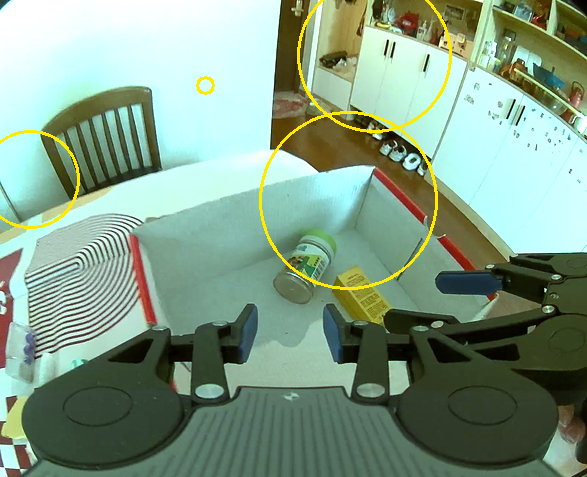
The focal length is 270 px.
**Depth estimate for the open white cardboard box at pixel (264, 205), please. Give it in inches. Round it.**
approximately 11 in

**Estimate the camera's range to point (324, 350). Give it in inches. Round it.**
approximately 11 in

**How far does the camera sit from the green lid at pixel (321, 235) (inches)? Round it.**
approximately 13 in

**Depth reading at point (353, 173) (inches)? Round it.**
approximately 12 in

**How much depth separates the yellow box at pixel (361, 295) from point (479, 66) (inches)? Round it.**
approximately 33 in

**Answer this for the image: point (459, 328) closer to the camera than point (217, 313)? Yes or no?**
yes

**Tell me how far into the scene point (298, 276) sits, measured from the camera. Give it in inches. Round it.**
approximately 11 in

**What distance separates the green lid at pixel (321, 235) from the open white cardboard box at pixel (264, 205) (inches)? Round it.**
approximately 3 in

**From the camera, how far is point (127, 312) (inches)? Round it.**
approximately 11 in

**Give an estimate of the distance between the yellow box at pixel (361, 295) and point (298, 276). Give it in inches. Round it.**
approximately 3 in

